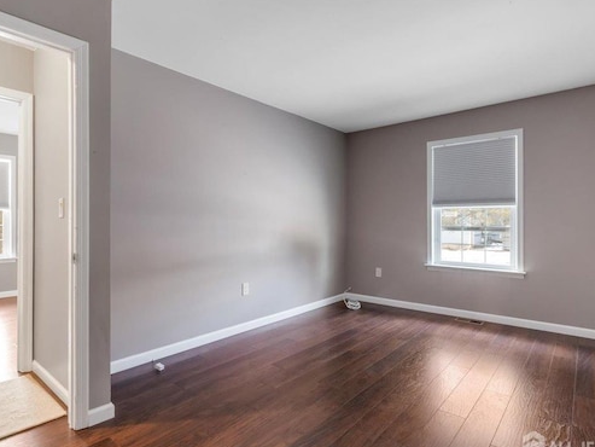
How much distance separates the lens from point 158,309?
288 cm

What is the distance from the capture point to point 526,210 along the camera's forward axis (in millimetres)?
3675

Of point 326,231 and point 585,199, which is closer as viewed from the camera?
point 585,199

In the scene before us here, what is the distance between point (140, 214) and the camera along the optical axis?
276 cm

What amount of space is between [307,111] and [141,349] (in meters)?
3.03

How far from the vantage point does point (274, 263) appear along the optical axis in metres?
3.98

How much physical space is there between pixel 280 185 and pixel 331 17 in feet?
6.75

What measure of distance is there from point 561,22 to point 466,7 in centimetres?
72

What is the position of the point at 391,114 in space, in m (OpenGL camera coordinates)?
(1.14, 1.33, -4.20)

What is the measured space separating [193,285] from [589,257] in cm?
378

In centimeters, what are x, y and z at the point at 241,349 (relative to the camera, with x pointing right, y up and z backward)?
(-50, -112, -310)

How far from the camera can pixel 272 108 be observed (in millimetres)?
3938

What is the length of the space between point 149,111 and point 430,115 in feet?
10.5

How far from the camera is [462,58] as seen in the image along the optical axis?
277cm

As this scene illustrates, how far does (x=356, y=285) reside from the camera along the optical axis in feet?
16.4

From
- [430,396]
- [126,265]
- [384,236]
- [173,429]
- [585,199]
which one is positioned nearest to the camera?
[173,429]

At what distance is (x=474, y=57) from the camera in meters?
2.75

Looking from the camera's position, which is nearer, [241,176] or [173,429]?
[173,429]

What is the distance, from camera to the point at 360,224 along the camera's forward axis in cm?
497

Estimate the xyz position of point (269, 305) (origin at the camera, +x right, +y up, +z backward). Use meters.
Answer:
(-0.31, -0.92, -3.91)

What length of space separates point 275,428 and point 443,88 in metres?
3.25

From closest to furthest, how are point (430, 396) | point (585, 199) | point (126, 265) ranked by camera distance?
1. point (430, 396)
2. point (126, 265)
3. point (585, 199)

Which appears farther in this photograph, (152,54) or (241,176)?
(241,176)
